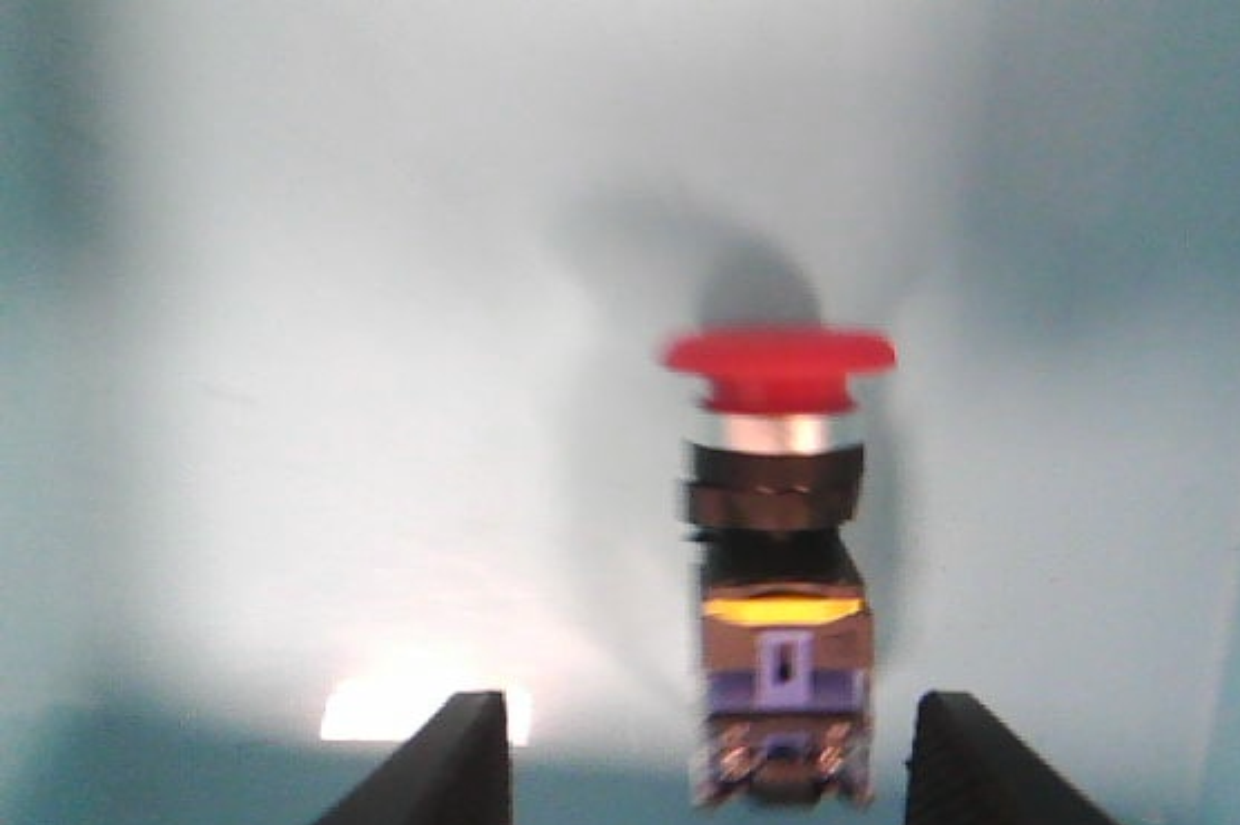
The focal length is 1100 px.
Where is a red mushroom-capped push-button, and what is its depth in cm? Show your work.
Pixel: (766, 371)
Opposite edges: (676, 371), (882, 371)
Apparent size = 882 − 676 = 206 px
Real size ≈ 3.4 cm
Depth = focal length × real size / apparent size = 1100 × 3.4 / 206 = 18.2 cm
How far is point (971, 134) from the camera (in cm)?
20.2
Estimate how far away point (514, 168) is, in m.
0.203
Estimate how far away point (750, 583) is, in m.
0.181
